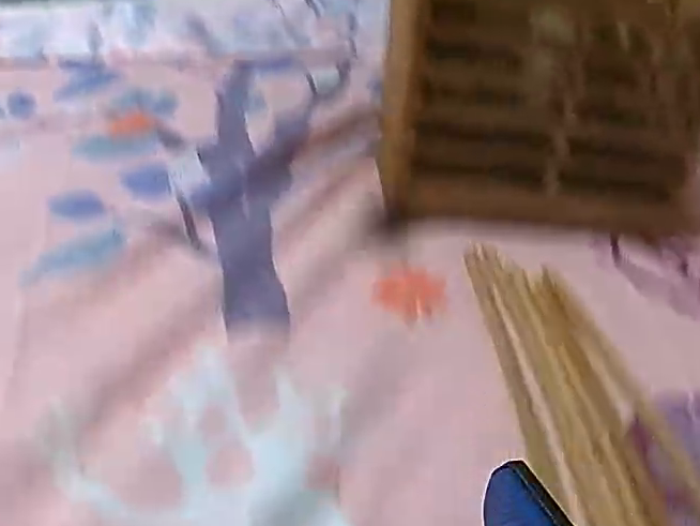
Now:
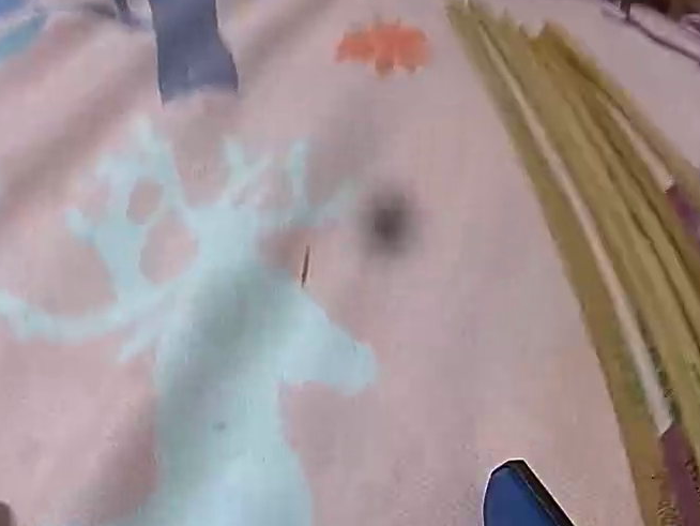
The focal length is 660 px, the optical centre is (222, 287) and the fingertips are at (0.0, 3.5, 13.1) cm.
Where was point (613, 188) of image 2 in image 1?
[582, 421]
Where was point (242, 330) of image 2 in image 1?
out of view
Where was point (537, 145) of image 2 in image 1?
[525, 384]
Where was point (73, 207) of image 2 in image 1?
[152, 420]
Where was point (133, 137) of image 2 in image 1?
[202, 366]
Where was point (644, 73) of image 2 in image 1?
[622, 312]
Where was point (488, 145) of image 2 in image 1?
[486, 386]
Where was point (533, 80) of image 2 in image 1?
[528, 327]
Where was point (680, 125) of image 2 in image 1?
[648, 357]
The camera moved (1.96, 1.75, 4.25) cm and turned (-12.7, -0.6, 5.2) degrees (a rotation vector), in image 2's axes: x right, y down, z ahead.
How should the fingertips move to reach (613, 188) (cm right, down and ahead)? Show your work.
Match in image 1: (582, 421)
Lens distortion: too large to triangulate
Estimated depth ≈ 15.1 cm
Right of the camera ≈ 10.3 cm
Down from the camera ≈ -2.6 cm
Offset = (right, down, depth) − fingertips = (10.3, -2.6, 15.1) − (0.0, 3.5, 13.1) = (10.3, -6.1, 2.0) cm
Between the fingers? no
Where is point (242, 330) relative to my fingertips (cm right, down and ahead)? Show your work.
Match in image 1: out of view, so can't triangulate
Estimated depth ≈ 13.7 cm
Right of the camera = (x − centre x) × depth / focal length = (242 − 222) × 13.7 / 660 = 0.4 cm
Down from the camera = (y − centre y) × depth / focal length = (330 − 287) × 13.7 / 660 = 0.9 cm
Offset = (right, down, depth) − fingertips = (0.4, 0.9, 13.7) − (0.0, 3.5, 13.1) = (0.4, -2.6, 0.6) cm
Between the fingers? no
